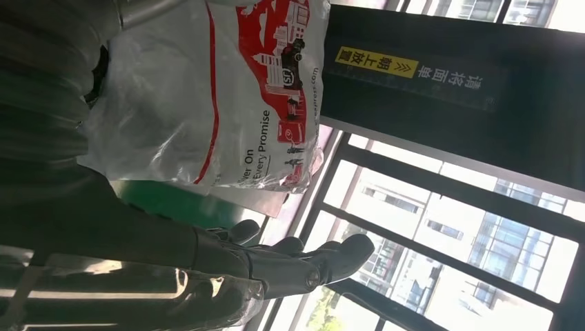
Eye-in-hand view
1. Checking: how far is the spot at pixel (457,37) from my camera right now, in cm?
The spot at pixel (457,37) sits about 30.8 centimeters away.
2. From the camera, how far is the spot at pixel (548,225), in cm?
Looks like 253.7 centimeters.
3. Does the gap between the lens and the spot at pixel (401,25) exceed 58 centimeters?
No.
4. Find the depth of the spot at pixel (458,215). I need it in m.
The spot at pixel (458,215) sits about 2.763 meters away.
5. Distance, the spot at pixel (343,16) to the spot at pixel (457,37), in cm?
Somewhere around 13.1 centimeters.
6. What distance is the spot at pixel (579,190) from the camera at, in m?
Estimated at 0.245 meters.
